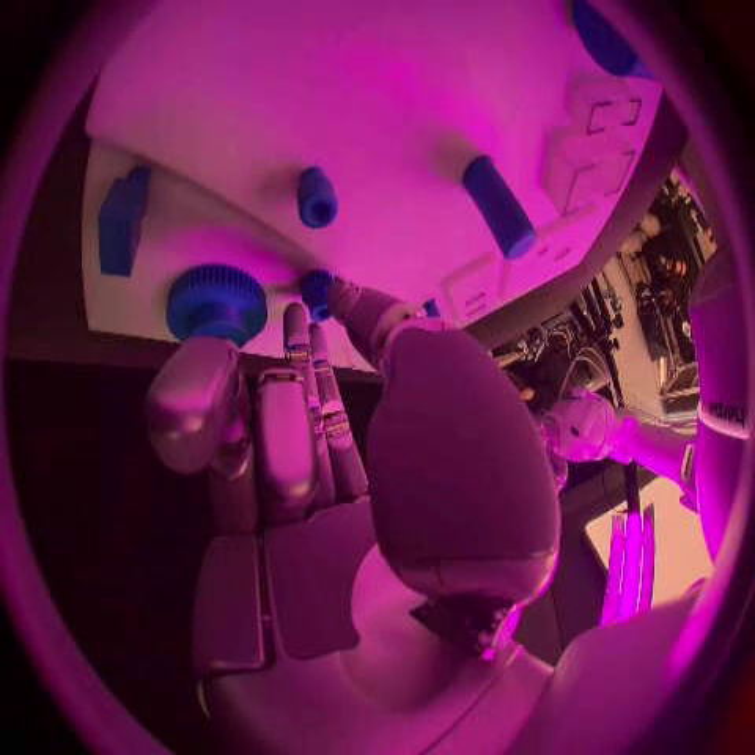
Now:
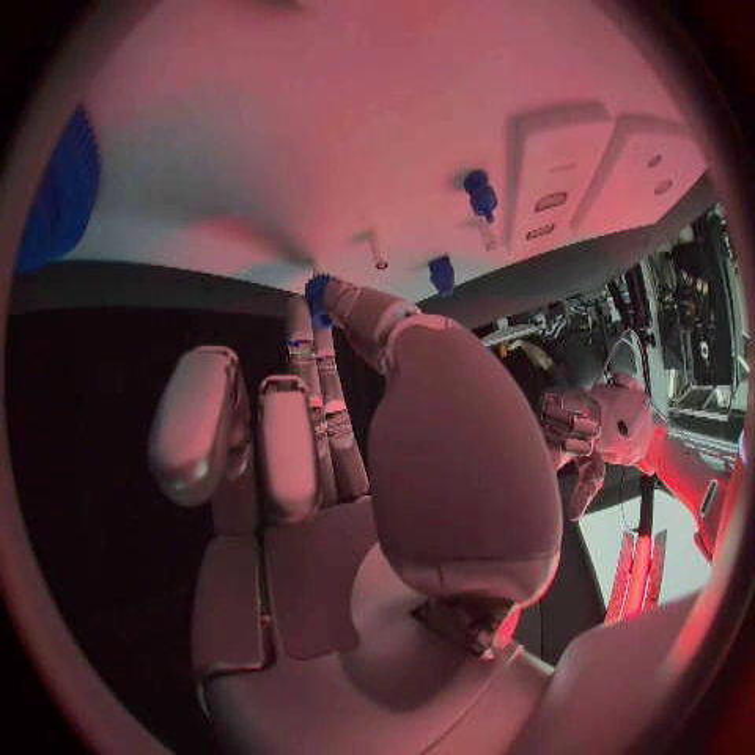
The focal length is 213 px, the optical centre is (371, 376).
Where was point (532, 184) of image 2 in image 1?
[460, 297]
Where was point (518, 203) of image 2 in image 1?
[454, 306]
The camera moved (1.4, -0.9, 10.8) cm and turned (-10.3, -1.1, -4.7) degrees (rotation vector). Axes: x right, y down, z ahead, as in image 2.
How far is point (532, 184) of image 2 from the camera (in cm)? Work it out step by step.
In image 1: (460, 297)
Lens distortion: too large to triangulate
Estimated depth ≈ 7.6 cm
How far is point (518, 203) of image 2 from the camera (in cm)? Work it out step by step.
In image 1: (454, 306)
Lens distortion: too large to triangulate
Estimated depth ≈ 9.1 cm
